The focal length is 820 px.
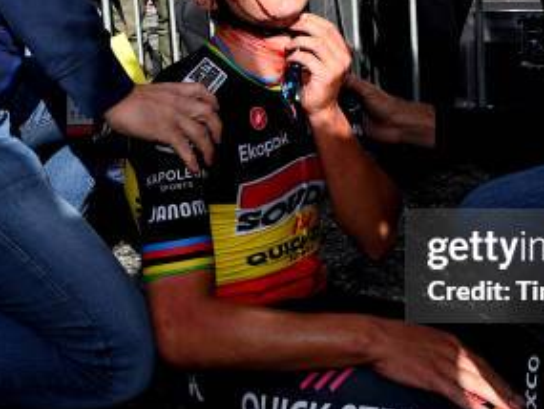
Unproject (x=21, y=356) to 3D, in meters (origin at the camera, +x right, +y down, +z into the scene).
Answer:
(-0.62, 0.38, 2.12)

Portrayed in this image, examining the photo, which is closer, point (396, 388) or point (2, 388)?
point (396, 388)

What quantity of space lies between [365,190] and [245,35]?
0.56 metres

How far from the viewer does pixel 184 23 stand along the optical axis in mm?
4282

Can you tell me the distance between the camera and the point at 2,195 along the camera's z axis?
2.08m

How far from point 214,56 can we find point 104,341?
31.6 inches

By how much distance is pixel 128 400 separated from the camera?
2197 millimetres

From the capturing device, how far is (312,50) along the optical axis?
7.25 feet

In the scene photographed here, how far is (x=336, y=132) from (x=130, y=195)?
60cm

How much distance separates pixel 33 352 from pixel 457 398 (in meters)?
1.05

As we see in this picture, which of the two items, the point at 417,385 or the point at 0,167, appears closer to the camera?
the point at 417,385

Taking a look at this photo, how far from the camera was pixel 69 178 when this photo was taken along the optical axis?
3.00m

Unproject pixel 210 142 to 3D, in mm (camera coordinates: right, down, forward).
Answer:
(-148, -151, 1991)

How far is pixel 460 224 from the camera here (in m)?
2.34

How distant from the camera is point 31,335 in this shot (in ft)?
7.01

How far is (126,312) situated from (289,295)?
1.36 ft

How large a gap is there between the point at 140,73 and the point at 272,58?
142cm

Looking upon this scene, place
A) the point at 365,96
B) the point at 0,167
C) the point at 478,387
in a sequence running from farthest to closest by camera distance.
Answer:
the point at 365,96
the point at 0,167
the point at 478,387

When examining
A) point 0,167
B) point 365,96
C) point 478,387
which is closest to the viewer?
point 478,387

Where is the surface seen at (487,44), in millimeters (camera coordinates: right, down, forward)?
(1135, -837, 4229)

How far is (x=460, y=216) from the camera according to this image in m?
2.34

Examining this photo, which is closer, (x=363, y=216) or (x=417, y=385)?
(x=417, y=385)

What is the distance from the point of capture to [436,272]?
2.56 meters
